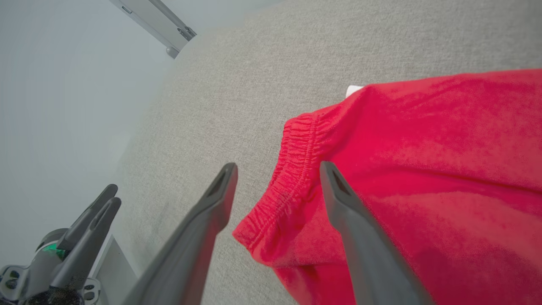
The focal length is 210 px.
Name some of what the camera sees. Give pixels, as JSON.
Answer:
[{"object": "garment", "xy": [423, 169]}]

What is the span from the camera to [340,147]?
13.7 centimetres

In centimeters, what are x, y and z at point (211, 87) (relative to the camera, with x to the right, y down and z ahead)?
(-8.8, -9.8, 31.7)

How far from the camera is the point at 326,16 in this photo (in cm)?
24.5

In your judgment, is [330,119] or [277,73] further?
[277,73]

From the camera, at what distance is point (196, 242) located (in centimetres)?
6.8

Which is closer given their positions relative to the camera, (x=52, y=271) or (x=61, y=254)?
(x=52, y=271)

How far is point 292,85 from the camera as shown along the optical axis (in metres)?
0.222

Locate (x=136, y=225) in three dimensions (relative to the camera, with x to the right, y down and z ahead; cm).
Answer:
(-19.6, 10.8, 30.4)

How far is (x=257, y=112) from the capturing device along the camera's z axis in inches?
9.28

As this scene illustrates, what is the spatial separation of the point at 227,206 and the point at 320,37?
0.726 feet

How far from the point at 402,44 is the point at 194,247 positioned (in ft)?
0.697

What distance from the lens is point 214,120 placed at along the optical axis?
278mm

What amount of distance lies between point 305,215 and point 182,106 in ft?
0.955

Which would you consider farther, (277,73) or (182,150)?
(182,150)

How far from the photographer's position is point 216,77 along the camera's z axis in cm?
32.0

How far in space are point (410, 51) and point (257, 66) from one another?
6.67 inches

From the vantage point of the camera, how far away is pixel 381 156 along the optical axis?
12.4cm
